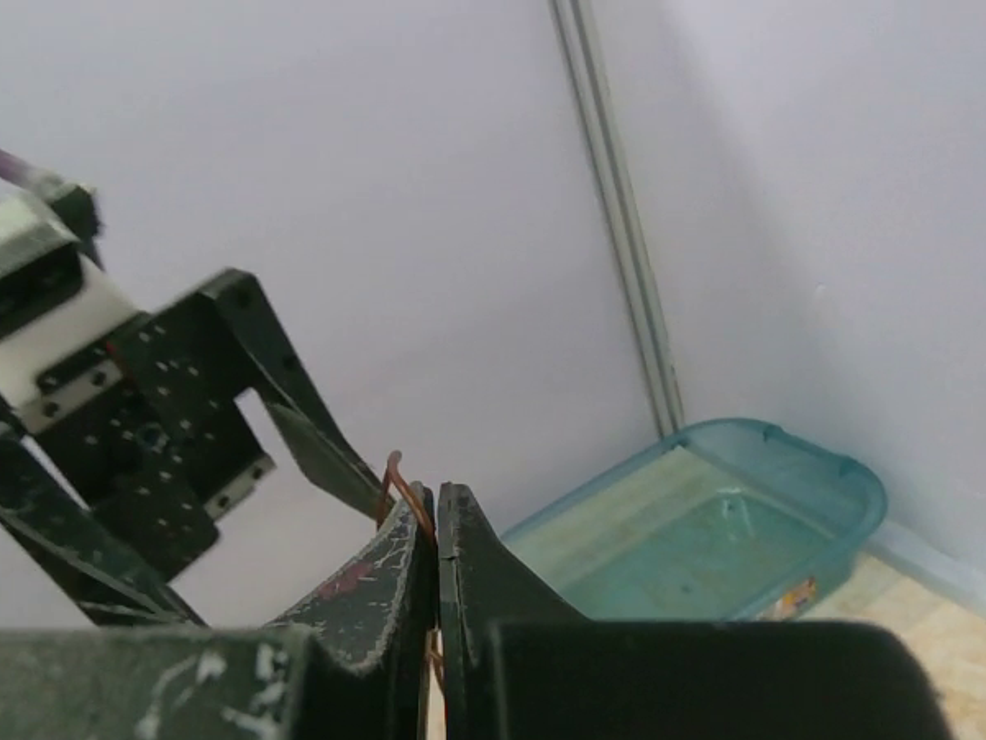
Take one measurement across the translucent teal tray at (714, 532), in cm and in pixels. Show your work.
Real span ~ 38.0 cm
Opposite edges: (529, 519), (881, 519)
Span in the image = 881 - 529 = 352 px
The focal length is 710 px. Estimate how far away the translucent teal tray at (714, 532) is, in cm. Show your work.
Distance from the camera = focal length * real span / span in the image = 710 * 38.0 / 352 = 76.6 cm
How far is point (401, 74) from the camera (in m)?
0.71
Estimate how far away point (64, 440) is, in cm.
26.6
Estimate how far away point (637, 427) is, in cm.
95.9
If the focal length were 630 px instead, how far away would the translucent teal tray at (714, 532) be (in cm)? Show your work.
Distance from the camera = focal length * real span / span in the image = 630 * 38.0 / 352 = 68.0 cm
